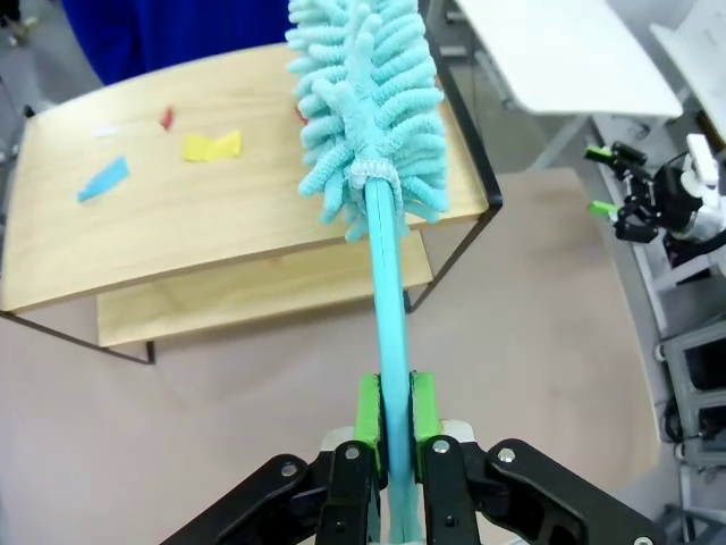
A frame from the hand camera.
how about the top board at (169, 221), is it farther than 0.5 m from the camera
Nope
From the camera, how far is the yellow scrap at (212, 144) (metres)?
0.289 m
As seen in the photo, which lies farther from the camera: the blue scrap at (104, 178) or the teal fluffy duster at (369, 102)?
The blue scrap
Which lies at a shorter distance from the camera: pixel (549, 396) or pixel (514, 178)?
Pixel (549, 396)
Say the depth of pixel (455, 341). Use metres.
0.614 m
What depth does the camera see pixel (386, 135) at (metres)?
0.142 m
